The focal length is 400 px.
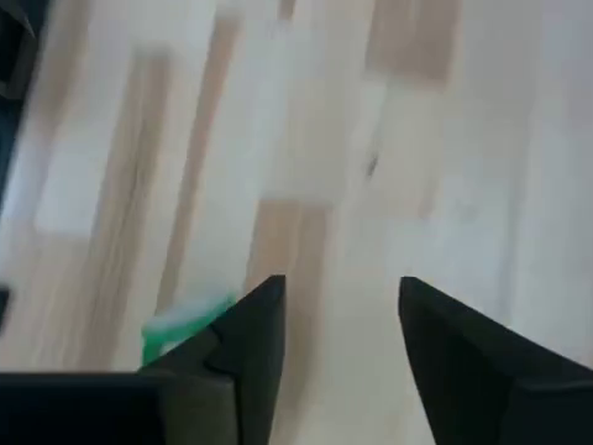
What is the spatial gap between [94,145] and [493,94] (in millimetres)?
220

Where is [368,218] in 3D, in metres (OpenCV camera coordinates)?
(0.038, -0.002, 0.210)

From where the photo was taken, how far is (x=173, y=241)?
8.48 inches

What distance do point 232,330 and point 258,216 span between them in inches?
5.64

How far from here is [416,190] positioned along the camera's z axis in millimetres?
211

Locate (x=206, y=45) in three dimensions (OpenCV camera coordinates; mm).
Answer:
(-51, -100, 229)

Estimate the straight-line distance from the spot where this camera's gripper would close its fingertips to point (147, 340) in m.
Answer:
0.10

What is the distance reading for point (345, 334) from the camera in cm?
20.3

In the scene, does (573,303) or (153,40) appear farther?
(153,40)

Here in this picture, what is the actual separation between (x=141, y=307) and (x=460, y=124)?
7.65 inches

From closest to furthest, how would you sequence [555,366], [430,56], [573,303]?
[555,366], [573,303], [430,56]

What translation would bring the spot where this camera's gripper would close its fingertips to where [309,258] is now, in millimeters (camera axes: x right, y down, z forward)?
(-6, 0, 101)

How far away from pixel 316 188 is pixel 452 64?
101mm

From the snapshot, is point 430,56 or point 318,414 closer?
point 318,414

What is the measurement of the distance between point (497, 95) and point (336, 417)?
0.19m

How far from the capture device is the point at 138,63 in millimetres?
231

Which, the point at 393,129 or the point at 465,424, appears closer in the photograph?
the point at 465,424

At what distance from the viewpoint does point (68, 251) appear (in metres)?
0.22

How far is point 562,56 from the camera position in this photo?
215 mm

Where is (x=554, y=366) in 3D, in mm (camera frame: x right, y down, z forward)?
(40, 22, 60)

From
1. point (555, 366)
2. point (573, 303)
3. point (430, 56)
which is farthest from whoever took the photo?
point (430, 56)

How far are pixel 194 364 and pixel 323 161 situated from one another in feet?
0.55

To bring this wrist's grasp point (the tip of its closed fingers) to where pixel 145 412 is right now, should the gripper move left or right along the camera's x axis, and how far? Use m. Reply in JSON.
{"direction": "left", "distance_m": 0.027}

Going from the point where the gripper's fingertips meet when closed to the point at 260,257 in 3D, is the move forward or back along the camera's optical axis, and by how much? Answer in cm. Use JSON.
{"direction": "forward", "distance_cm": 10.2}

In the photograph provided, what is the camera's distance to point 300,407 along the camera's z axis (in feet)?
0.66

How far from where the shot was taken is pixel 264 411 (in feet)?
0.26

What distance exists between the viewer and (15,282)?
0.716ft
